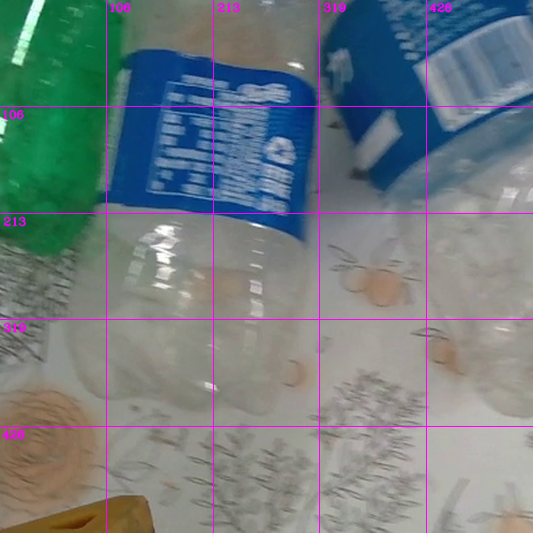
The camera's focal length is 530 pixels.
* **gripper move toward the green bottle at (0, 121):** left: 0.09 m; up: 0.06 m; forward: 0.07 m
